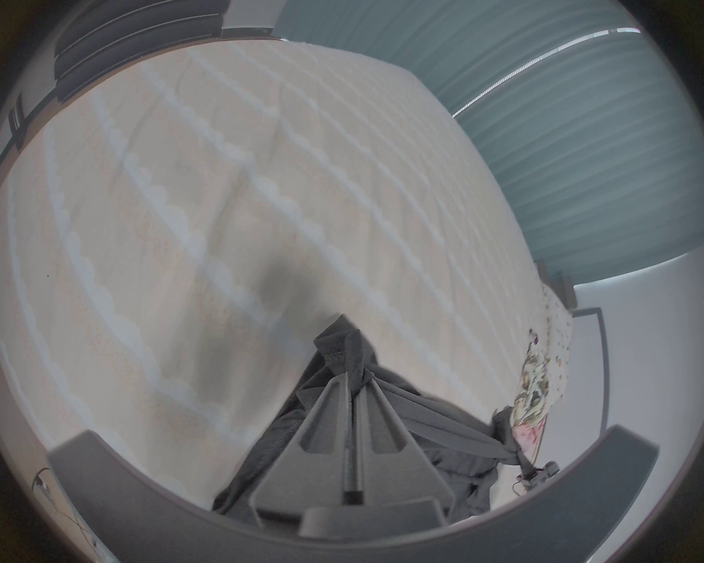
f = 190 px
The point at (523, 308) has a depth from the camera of 516 mm.
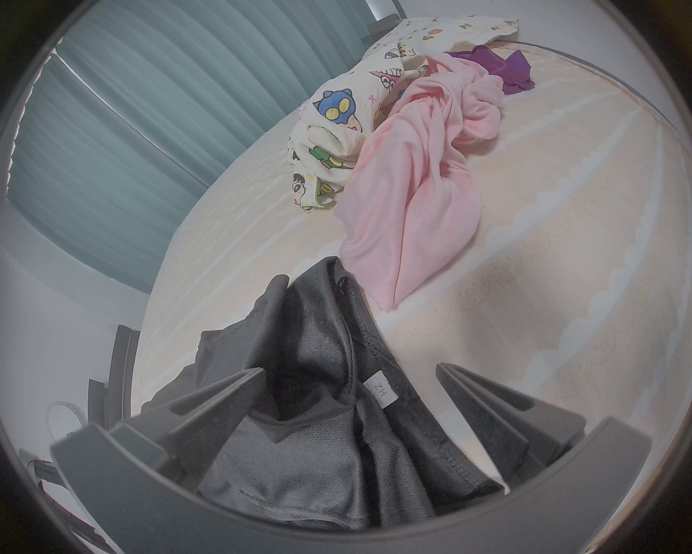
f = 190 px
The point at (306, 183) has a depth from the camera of 201 mm.
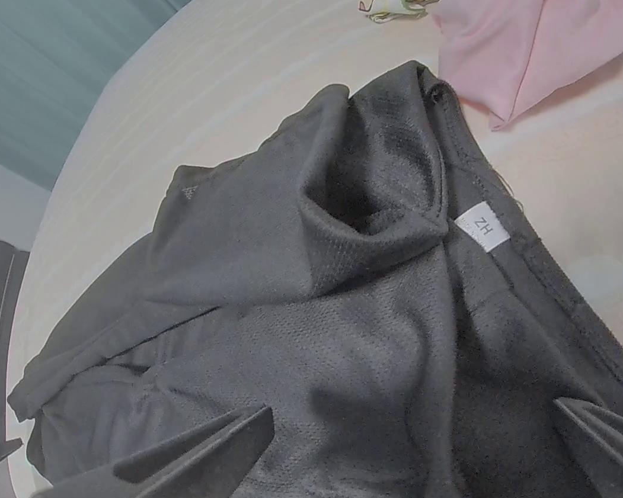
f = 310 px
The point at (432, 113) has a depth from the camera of 137 mm.
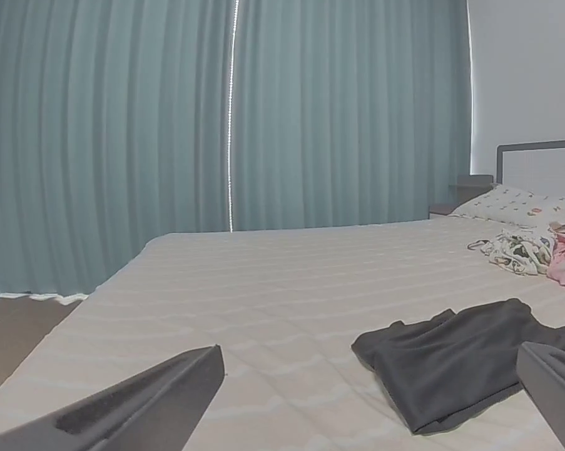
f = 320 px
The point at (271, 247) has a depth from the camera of 1255 mm.
